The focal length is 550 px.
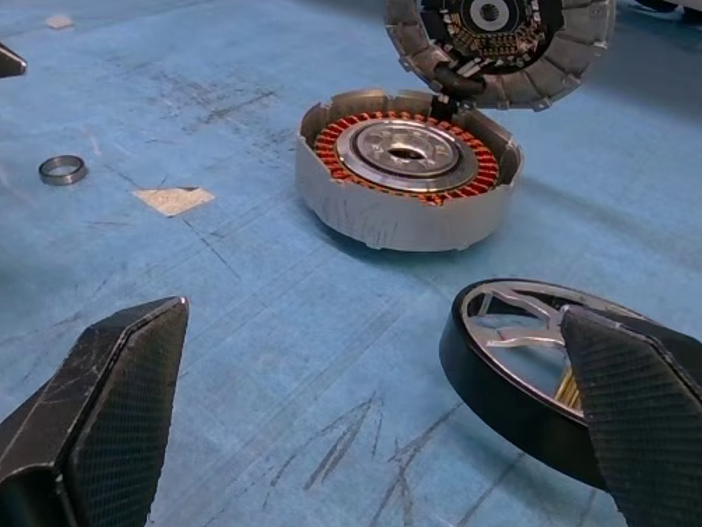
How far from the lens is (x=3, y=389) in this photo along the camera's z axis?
0.155 metres

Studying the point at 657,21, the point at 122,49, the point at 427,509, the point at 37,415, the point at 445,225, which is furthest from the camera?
the point at 657,21

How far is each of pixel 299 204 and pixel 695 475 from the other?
19.4 cm

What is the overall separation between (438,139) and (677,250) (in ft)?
0.364

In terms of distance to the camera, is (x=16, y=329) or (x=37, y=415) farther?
(x=16, y=329)

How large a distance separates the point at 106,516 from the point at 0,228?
0.622ft

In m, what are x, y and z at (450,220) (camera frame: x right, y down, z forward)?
(0.037, -0.016, 0.211)

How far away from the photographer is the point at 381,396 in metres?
0.171

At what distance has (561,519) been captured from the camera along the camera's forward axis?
0.477 feet

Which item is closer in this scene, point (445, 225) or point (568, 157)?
point (445, 225)

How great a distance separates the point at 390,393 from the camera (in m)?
0.173

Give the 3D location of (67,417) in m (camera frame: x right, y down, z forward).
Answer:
(-0.033, 0.018, 0.062)

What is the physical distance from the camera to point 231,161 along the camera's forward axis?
269mm

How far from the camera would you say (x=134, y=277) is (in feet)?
0.652

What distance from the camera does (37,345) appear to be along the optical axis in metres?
0.169

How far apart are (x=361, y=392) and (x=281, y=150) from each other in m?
0.152

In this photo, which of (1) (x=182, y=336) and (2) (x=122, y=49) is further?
(2) (x=122, y=49)

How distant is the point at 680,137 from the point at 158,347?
1.118 feet

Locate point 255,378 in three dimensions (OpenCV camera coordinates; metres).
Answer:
(-0.030, 0.036, 0.171)

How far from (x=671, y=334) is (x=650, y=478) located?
2.1cm

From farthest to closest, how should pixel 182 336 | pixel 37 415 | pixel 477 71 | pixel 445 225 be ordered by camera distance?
1. pixel 477 71
2. pixel 445 225
3. pixel 182 336
4. pixel 37 415

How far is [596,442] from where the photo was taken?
93mm

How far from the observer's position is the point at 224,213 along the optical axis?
0.774 ft
